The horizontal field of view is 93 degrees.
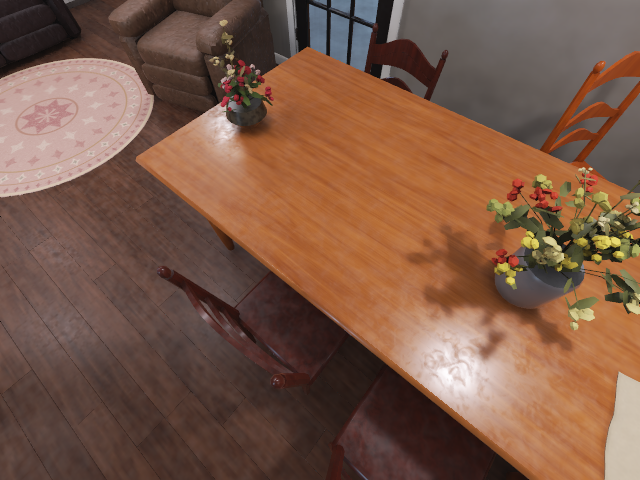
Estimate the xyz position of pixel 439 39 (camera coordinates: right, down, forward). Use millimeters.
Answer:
(722, -1211, 1817)

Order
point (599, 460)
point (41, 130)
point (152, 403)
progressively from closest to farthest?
1. point (599, 460)
2. point (152, 403)
3. point (41, 130)

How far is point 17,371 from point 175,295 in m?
0.80

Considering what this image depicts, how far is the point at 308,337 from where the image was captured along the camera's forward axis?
3.695 feet

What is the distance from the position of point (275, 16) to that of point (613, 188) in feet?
8.58

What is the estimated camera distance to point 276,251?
97.0cm

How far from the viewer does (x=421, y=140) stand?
4.020 ft

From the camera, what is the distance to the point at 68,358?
1528mm

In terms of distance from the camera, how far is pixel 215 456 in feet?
4.33

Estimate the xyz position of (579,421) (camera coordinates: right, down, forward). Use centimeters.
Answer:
(63.0, 44.0, 73.0)

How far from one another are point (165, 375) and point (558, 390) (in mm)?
1574

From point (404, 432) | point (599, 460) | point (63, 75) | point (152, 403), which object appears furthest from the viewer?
point (63, 75)

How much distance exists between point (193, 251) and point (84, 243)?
0.69 meters

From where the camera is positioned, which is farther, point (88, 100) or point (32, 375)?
point (88, 100)

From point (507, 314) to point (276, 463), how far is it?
113.9cm

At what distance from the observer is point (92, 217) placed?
1.97 metres

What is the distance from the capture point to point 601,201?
0.61 m

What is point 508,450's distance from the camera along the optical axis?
2.301 ft

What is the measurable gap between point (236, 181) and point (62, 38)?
3.37 metres

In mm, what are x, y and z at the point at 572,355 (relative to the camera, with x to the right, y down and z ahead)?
(677, 310, 806)

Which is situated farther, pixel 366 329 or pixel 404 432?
pixel 404 432

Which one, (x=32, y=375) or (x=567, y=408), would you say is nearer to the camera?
(x=567, y=408)

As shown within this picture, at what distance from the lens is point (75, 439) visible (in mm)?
1354
